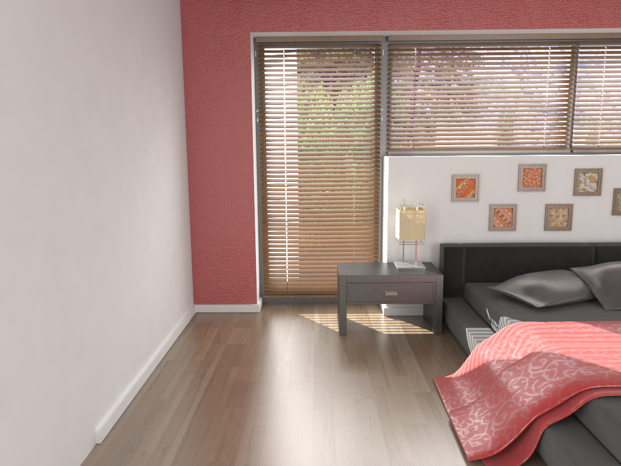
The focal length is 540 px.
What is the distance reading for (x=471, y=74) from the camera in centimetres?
416

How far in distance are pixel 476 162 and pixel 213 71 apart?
6.70 feet

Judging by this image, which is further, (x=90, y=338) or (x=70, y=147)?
(x=90, y=338)

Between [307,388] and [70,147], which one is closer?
[70,147]

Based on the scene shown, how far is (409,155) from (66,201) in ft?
9.14

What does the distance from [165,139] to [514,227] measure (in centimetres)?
257

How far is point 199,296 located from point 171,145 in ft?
4.08

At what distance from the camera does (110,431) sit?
247cm

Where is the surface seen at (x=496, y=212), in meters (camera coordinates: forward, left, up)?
(3.98, -1.38, 0.15)

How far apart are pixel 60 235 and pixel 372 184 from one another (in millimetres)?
2645

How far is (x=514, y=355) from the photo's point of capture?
8.67 feet

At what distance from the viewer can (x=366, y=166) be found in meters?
4.22

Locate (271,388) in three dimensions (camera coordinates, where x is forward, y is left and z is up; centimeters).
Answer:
(290, 21, -84)

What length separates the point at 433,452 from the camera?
2.28 m

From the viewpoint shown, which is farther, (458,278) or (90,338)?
(458,278)

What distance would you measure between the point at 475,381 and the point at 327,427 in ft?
2.68

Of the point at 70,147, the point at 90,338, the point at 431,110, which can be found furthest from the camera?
the point at 431,110

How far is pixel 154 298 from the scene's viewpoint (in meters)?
3.22

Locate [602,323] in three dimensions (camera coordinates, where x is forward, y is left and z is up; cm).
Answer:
(285, -155, -48)

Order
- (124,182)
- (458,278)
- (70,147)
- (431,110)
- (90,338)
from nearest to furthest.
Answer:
(70,147)
(90,338)
(124,182)
(458,278)
(431,110)

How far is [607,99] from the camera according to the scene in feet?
13.5

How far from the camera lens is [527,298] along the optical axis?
3.26 metres

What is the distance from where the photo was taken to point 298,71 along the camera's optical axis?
4.17 m
